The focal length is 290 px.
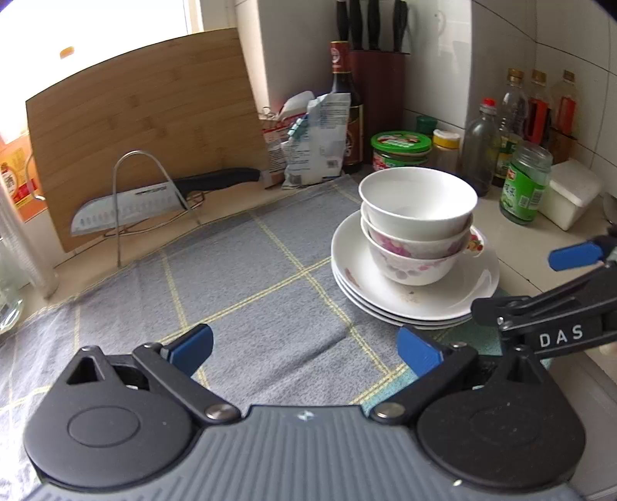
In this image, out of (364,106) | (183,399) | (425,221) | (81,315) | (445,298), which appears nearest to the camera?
(183,399)

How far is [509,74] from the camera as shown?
336 millimetres

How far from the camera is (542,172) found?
30.4cm

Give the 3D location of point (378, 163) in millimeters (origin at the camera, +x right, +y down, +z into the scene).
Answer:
(120, -157, 445)

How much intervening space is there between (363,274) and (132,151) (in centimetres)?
34.6

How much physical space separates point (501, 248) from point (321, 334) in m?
0.283

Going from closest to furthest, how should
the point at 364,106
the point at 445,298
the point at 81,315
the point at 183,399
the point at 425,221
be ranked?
the point at 183,399
the point at 425,221
the point at 445,298
the point at 81,315
the point at 364,106

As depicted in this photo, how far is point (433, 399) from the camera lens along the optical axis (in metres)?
0.063

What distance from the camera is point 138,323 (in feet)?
0.939

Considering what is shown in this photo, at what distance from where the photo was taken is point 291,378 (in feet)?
0.775

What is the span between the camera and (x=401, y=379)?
0.225m

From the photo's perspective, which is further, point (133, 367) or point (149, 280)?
point (149, 280)

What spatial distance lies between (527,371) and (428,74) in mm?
541

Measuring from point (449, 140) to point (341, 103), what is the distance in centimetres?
18.8

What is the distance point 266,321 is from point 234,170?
0.226 meters

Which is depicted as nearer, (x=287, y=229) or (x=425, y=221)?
(x=425, y=221)

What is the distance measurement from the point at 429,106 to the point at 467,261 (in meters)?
0.345

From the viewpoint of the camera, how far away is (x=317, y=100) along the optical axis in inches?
16.11

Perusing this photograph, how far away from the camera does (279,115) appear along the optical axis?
45.9 cm

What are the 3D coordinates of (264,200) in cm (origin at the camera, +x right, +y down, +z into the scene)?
(-6.7, -9.6, 45.9)

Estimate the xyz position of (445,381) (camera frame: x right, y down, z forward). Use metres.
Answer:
(0.040, 0.035, 0.070)

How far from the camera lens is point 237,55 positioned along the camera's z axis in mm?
351

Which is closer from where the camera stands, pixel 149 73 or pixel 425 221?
pixel 425 221
